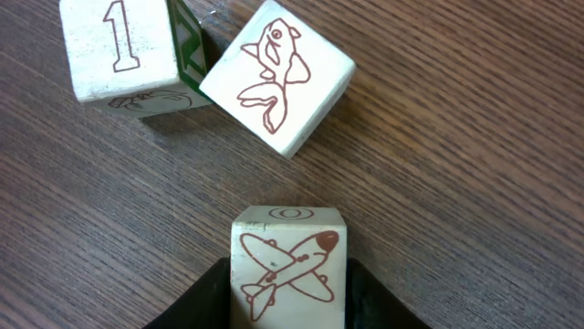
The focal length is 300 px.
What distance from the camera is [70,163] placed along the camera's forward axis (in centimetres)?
11.1

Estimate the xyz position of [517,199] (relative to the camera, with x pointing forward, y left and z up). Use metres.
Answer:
(0.102, -0.079, -0.013)

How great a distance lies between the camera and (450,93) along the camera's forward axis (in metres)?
0.103

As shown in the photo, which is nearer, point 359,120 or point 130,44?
point 130,44

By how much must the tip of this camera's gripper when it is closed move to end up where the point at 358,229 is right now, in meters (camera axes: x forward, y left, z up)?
(0.010, -0.025, 0.011)

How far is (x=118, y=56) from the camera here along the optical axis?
0.258 ft

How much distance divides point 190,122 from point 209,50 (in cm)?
2.7

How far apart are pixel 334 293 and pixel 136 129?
0.089 metres

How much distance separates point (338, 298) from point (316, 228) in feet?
0.063

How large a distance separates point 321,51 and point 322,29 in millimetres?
36

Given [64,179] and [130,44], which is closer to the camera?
[130,44]

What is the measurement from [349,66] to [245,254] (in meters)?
0.056

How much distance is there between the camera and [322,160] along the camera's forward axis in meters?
0.106

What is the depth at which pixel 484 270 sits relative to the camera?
0.336 feet

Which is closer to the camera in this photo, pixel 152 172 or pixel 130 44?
pixel 130 44

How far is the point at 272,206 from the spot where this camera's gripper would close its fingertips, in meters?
0.023

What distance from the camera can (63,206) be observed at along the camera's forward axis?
0.366 feet

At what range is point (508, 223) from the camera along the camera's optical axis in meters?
0.102

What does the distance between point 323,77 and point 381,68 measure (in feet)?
0.129

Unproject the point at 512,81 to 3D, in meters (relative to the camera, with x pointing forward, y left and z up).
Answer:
(0.102, -0.077, 0.028)

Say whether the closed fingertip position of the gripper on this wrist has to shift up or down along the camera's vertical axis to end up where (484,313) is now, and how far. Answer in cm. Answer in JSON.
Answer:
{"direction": "down", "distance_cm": 1.7}

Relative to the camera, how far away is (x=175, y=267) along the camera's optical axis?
0.358 feet

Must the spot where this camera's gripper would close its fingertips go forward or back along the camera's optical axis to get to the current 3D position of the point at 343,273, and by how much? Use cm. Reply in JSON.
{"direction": "back", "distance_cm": 1.8}

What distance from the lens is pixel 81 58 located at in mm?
79

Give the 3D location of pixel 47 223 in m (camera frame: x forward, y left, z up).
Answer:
(0.112, 0.092, -0.023)
